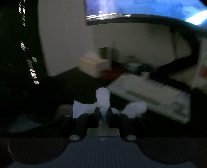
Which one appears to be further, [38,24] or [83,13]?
[38,24]

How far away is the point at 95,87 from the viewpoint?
0.403 metres

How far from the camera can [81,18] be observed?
0.670 metres

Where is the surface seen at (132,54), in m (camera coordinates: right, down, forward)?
(0.194, -0.198, 0.576)

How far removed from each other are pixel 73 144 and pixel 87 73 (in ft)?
1.537

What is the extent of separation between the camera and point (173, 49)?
381mm

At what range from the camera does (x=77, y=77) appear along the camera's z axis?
1.596 ft

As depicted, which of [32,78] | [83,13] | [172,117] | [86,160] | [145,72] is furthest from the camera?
[32,78]

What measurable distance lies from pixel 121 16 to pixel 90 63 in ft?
0.847

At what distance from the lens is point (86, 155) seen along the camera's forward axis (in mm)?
40

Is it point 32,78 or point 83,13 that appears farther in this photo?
point 32,78

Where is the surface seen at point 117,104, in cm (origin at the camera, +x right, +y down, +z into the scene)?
(5.0, 6.4, 30.8)

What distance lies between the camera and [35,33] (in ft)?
2.792

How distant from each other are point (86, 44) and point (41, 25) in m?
0.704

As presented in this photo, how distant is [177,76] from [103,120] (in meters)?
0.511

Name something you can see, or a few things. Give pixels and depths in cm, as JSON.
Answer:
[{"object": "white tissue", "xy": [103, 98], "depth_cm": 13.3}]

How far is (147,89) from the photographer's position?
32.6 centimetres

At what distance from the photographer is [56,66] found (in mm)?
1093
